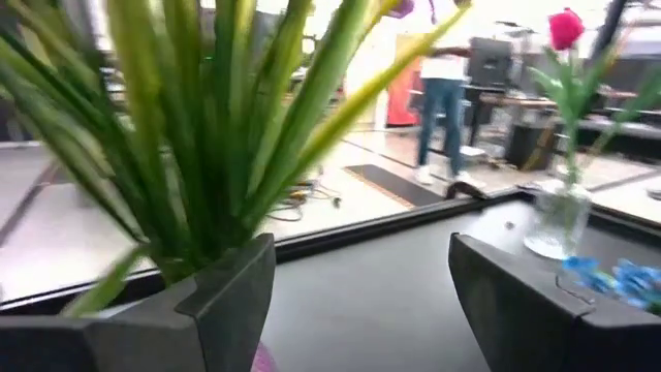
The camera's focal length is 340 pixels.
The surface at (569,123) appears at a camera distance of 43 cm.
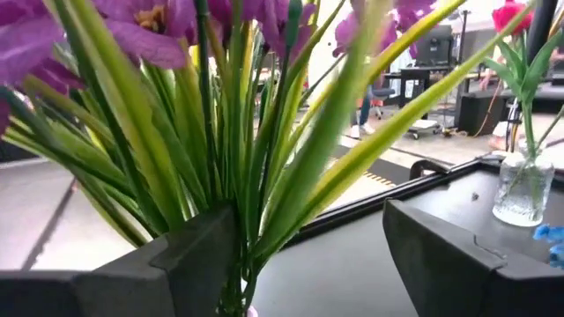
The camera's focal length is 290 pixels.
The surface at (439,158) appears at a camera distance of 311 cm.
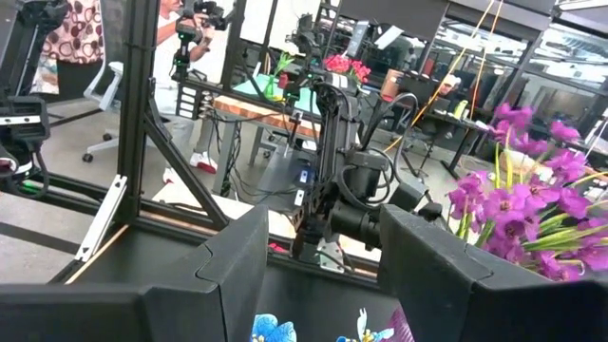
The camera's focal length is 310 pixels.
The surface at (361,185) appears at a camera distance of 45 cm.
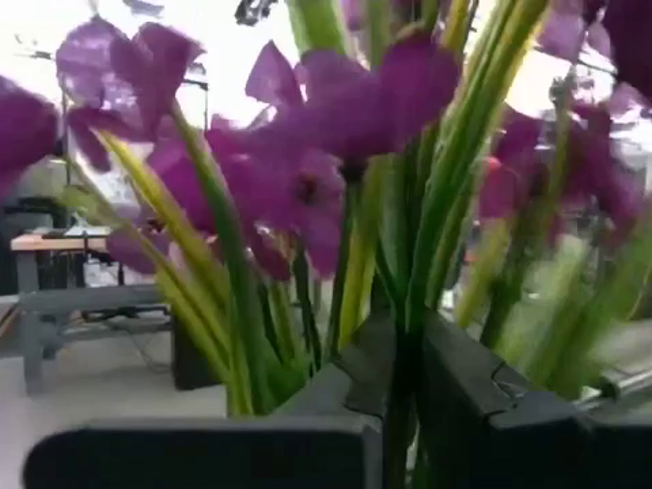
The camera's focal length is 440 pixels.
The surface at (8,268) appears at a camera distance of 377 cm.
